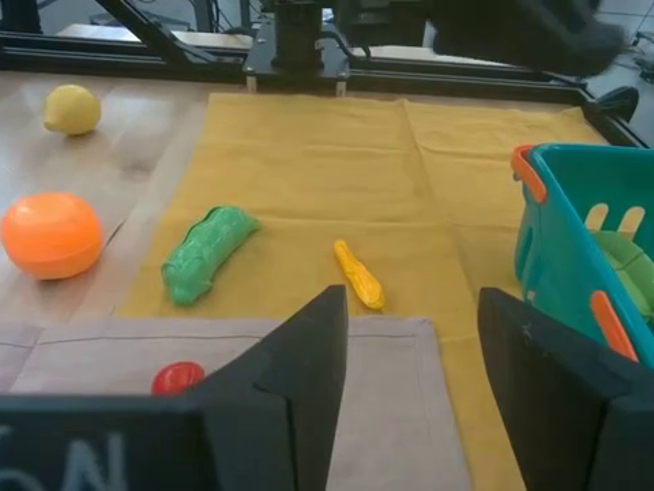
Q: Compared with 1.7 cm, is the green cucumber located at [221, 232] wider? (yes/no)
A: yes
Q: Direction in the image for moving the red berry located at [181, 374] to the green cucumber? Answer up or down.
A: up
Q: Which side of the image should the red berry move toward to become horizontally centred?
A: right
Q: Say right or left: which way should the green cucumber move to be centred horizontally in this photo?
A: right
